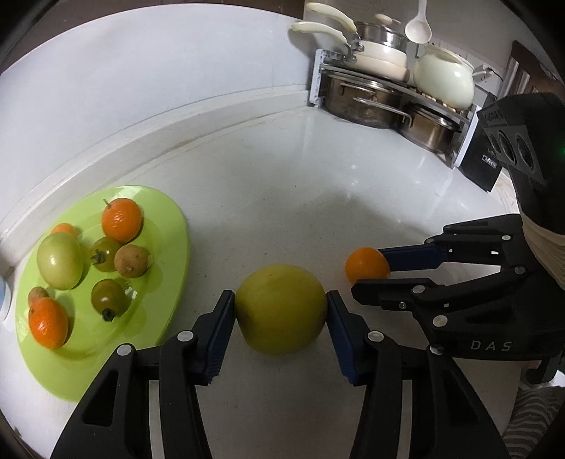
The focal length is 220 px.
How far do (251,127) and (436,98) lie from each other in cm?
40.0

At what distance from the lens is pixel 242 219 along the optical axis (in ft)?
0.651

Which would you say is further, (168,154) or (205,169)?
(168,154)

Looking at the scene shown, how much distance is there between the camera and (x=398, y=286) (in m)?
0.107

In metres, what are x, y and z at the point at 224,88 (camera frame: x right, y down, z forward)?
(-0.099, -0.270, 0.310)

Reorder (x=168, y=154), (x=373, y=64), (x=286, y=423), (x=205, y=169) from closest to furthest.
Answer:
(x=286, y=423), (x=205, y=169), (x=168, y=154), (x=373, y=64)

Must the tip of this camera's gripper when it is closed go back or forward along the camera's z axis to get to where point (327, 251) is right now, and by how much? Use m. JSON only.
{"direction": "forward", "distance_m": 0.050}

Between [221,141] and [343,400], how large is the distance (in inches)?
13.92

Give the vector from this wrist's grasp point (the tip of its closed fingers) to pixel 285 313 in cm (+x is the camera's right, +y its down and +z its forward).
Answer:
(0.3, -0.2, -3.8)

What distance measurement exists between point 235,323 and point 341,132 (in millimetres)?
393

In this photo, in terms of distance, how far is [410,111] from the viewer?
38.2 cm

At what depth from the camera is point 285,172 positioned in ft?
0.846

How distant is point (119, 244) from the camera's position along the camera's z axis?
14.5 cm

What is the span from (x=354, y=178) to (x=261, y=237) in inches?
6.26

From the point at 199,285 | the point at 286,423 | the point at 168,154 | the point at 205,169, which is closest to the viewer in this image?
the point at 286,423

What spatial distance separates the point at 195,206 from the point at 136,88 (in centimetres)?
20.6

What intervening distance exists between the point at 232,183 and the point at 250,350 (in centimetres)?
17.6

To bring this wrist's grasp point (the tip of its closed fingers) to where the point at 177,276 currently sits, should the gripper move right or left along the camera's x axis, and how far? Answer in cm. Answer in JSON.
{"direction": "left", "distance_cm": 6.9}

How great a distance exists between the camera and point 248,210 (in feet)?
0.680

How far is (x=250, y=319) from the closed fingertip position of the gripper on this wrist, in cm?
3.8

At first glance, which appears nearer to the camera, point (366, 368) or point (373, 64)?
point (366, 368)

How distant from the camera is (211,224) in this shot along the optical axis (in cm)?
19.2

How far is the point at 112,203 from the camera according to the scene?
14.5 cm

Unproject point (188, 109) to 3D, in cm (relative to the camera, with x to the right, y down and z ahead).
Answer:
(-14.6, -20.9, 28.1)

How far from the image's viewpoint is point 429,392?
0.144 feet

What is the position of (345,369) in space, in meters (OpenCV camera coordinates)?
(0.026, 0.051, 0.072)

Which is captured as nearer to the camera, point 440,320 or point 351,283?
point 440,320
